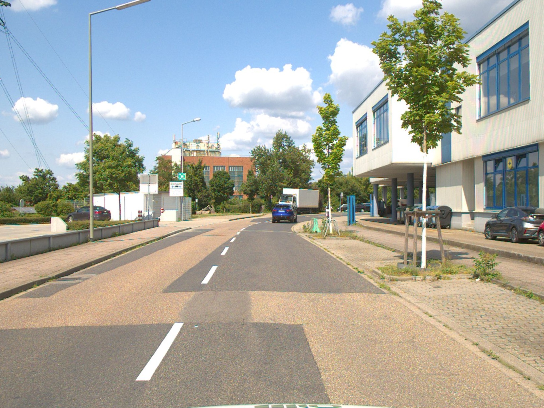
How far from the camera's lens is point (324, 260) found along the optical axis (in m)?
15.1

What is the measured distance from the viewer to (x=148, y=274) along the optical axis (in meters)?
11.8

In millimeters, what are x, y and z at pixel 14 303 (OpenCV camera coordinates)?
(-3965, 1457, 8452)

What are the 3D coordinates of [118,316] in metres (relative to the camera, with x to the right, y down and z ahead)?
(-2.03, 1.41, 7.25)

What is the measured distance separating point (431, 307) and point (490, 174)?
24266mm

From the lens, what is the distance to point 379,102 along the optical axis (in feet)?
142

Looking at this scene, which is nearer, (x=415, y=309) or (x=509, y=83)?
(x=415, y=309)

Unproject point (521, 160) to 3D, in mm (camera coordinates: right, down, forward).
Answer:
(12257, -2016, 27045)

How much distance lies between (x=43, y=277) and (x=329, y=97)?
18.0m

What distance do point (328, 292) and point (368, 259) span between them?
252 inches

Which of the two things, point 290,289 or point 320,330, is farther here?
point 290,289

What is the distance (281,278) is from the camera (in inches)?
443

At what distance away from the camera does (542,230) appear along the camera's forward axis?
20.6 metres

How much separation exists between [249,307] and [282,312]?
505 mm

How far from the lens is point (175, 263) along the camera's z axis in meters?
13.9

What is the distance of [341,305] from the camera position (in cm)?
817

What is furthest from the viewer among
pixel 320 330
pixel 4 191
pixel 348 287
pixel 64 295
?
pixel 4 191

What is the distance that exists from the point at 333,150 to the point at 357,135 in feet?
96.1

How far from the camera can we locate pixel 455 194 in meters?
35.6

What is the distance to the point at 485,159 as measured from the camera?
30.7 metres

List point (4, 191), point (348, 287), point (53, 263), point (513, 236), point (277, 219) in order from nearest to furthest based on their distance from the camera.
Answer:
point (348, 287) → point (53, 263) → point (513, 236) → point (277, 219) → point (4, 191)

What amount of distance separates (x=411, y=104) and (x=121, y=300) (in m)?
7.56

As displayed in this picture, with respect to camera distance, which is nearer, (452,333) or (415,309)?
(452,333)
